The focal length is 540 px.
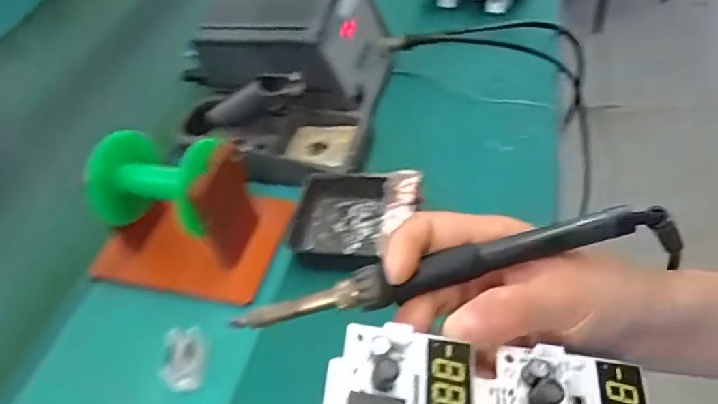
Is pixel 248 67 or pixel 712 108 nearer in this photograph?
pixel 248 67

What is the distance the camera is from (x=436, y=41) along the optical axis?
1.696ft

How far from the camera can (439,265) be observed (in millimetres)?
234

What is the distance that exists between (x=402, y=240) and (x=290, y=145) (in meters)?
0.270

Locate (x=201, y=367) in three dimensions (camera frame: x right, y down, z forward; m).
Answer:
(-0.101, 0.106, 0.344)

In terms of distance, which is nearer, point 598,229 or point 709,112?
point 598,229

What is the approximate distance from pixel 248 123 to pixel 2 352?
0.926 ft

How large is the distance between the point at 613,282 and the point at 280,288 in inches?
8.57

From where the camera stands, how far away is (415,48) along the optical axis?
0.515m

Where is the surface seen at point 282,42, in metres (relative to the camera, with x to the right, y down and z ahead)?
(-0.063, -0.132, 0.445)

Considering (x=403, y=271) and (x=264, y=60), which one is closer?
(x=403, y=271)

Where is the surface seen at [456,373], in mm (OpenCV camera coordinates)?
(33, 59, 184)

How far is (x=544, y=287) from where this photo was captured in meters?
0.221

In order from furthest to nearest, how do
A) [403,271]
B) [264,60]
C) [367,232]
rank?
[264,60] → [367,232] → [403,271]

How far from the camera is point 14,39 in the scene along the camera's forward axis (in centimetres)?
103.6

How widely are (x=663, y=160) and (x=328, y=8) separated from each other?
123.8 cm

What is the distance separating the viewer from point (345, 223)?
426mm

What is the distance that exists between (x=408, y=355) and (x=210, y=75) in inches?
14.89

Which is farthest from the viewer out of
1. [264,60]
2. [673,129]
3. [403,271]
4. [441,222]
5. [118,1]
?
[673,129]

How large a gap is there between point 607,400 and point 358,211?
26.9 centimetres

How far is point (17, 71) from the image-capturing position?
1.051m

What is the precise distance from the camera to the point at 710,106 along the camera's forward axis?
138.3 centimetres

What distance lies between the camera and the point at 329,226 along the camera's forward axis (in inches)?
16.84
